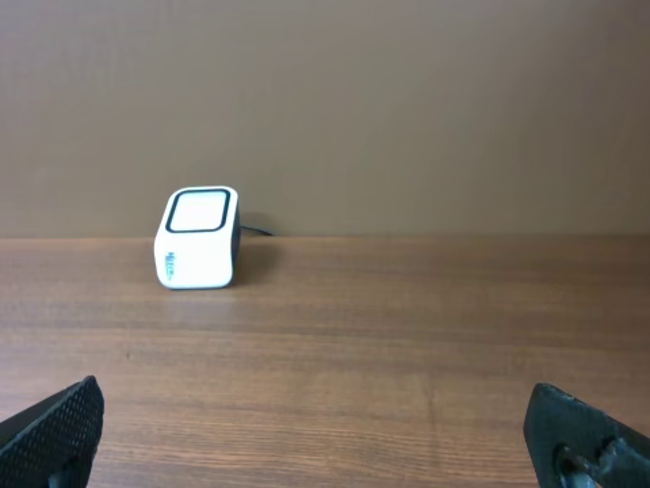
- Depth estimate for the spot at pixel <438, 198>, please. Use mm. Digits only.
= 615
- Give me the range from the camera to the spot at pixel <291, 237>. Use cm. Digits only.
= 64.2
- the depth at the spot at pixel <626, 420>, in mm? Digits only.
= 327
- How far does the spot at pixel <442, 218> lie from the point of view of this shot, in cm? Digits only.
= 62.8
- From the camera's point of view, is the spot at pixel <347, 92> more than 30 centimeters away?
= Yes.
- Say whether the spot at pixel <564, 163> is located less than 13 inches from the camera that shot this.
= No.
